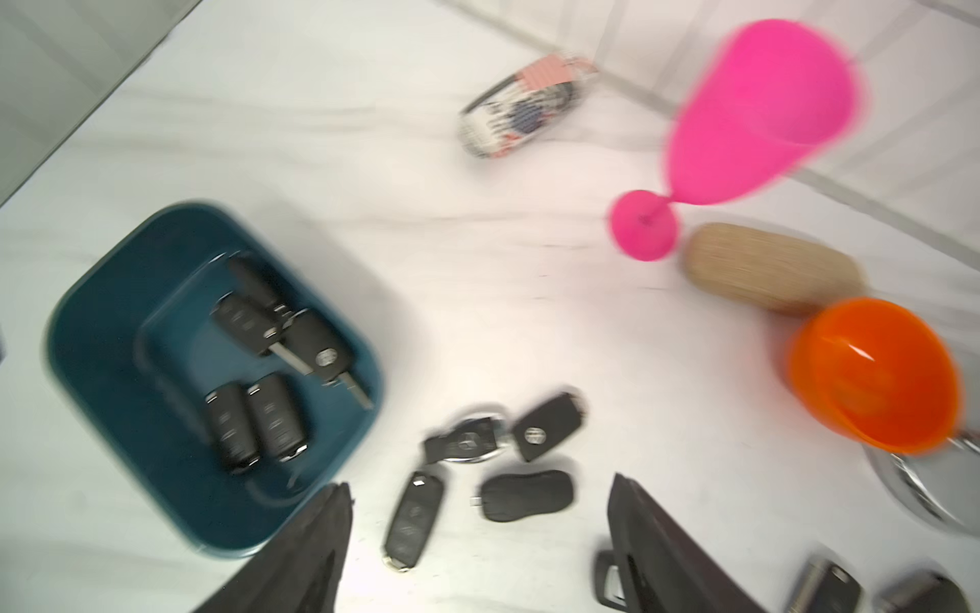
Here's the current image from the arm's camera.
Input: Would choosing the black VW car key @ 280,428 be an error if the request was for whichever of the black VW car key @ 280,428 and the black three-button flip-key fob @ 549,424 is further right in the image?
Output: yes
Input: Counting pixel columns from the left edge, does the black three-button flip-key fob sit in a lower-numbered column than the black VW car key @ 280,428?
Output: no
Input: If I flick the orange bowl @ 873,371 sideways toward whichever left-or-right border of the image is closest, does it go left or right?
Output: right
